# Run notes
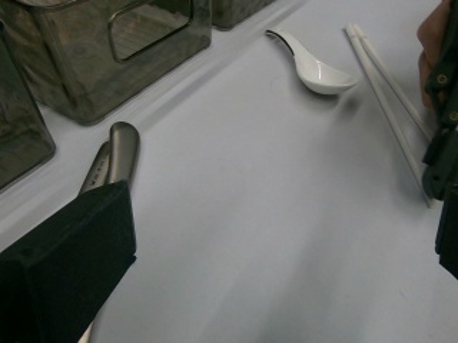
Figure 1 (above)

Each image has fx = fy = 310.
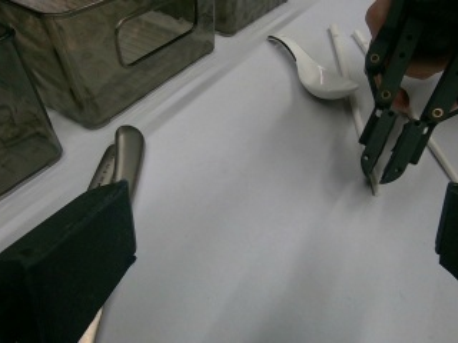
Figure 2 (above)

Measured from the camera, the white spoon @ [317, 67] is 27.3 cm away.
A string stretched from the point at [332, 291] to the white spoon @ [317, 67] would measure 19.8 cm.
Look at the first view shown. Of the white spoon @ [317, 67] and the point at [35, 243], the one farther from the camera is the white spoon @ [317, 67].
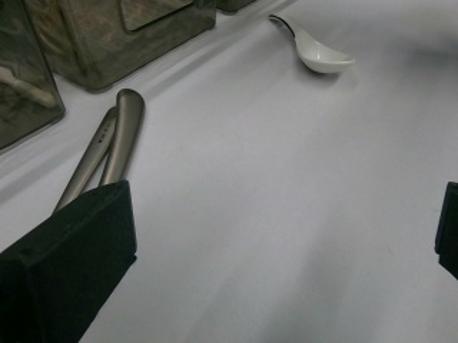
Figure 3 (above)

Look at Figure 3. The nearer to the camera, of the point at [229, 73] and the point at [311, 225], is the point at [311, 225].
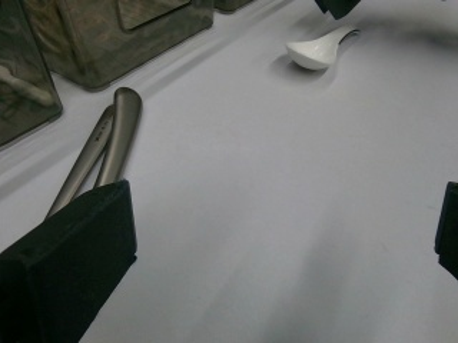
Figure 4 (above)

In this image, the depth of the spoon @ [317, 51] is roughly 26.4 cm.
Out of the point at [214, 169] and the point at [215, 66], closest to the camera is the point at [214, 169].
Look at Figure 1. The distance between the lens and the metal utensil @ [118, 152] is 19.6 cm.
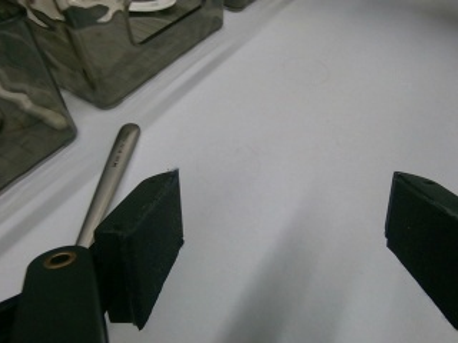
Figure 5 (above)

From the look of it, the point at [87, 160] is 19.5 cm from the camera.
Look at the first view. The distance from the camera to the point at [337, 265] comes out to 15.9 cm.
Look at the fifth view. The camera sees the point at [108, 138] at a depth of 20.6 cm.
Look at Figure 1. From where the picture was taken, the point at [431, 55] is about 17.9 cm away.
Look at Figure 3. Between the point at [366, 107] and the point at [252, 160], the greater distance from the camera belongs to the point at [366, 107].
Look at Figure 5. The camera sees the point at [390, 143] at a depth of 21.0 cm.
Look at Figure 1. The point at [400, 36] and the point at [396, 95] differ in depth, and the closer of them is the point at [396, 95].
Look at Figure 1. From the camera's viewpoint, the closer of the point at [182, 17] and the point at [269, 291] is the point at [269, 291].
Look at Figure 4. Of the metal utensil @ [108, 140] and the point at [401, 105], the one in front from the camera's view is the metal utensil @ [108, 140].
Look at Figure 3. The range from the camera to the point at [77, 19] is 19.1 cm.
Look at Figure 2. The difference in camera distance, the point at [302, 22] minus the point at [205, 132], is 13.2 cm.
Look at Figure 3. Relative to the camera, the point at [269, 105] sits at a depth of 23.4 cm.
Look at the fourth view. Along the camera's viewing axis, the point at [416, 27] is 35.0 cm out.
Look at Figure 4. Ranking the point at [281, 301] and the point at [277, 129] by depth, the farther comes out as the point at [277, 129].
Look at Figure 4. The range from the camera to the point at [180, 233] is 16.1 cm.
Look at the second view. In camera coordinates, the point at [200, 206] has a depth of 18.4 cm.
